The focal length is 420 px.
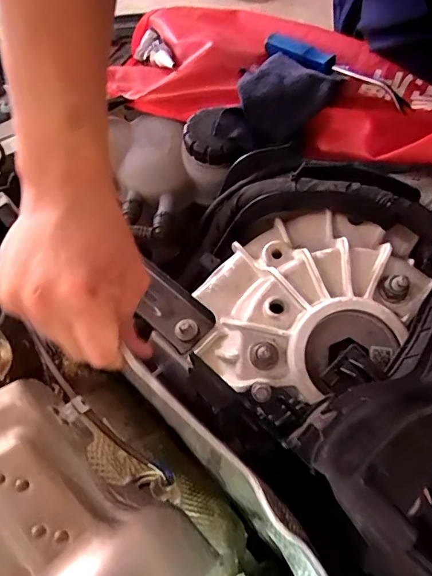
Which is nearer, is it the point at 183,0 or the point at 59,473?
the point at 59,473

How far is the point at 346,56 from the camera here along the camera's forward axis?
1.656ft

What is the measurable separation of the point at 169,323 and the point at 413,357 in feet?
0.701

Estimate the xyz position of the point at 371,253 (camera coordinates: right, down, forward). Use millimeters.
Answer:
(122, -27, 332)

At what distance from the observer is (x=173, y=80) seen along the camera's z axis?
50.1 cm

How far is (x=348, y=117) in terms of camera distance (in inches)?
17.04

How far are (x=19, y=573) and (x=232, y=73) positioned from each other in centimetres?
52.1

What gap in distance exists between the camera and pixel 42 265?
229mm

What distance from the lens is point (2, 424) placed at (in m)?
0.288

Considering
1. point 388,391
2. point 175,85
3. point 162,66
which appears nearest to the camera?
point 388,391

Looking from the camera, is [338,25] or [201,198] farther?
[338,25]

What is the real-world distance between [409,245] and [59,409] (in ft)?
1.064

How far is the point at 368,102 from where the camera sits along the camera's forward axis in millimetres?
469

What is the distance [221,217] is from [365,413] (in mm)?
265

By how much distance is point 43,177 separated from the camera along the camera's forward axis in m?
0.250

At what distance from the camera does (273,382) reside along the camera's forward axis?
30.2 cm

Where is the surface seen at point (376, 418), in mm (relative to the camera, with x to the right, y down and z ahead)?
(84, 69, 223)

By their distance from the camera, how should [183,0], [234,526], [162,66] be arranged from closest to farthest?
[234,526] → [162,66] → [183,0]

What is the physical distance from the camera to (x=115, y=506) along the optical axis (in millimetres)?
281

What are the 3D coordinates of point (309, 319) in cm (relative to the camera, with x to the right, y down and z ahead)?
(6.6, 2.3, 30.0)

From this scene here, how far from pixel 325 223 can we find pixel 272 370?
15.5 centimetres

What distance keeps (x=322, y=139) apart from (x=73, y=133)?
0.274 metres

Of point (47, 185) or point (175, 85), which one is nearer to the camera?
point (47, 185)
